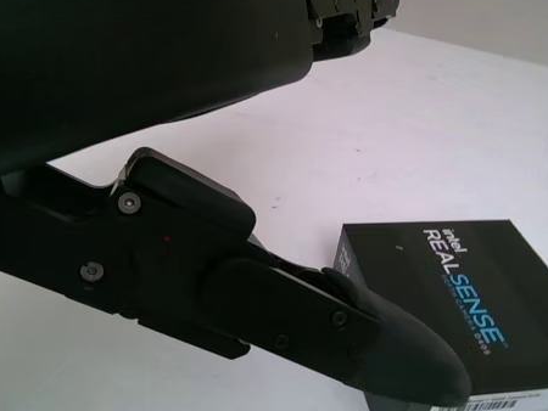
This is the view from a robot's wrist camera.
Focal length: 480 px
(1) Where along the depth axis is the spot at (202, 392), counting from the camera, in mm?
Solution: Approx. 210 mm
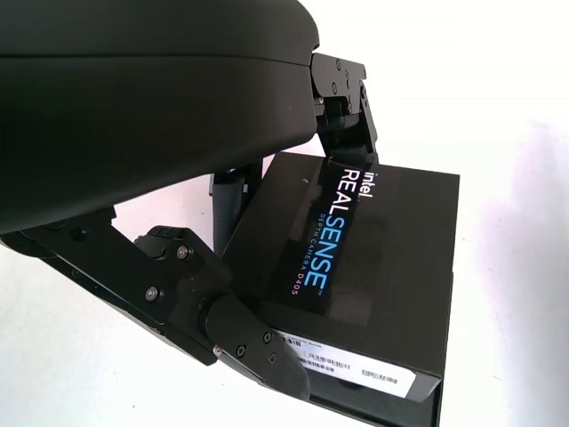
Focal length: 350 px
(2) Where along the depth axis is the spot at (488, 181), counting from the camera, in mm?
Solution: Approx. 286 mm
